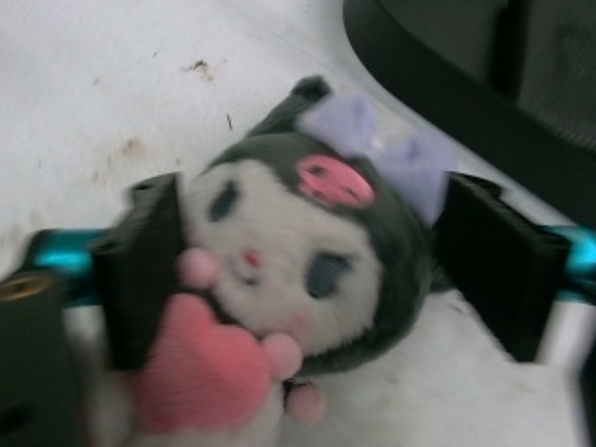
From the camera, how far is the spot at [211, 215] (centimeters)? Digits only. 8.6
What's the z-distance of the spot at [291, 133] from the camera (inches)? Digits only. 3.8
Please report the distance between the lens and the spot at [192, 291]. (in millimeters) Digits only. 83
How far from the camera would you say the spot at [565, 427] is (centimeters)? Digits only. 12.6
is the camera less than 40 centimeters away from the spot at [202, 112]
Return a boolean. true
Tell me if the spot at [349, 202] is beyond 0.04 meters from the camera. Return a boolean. true
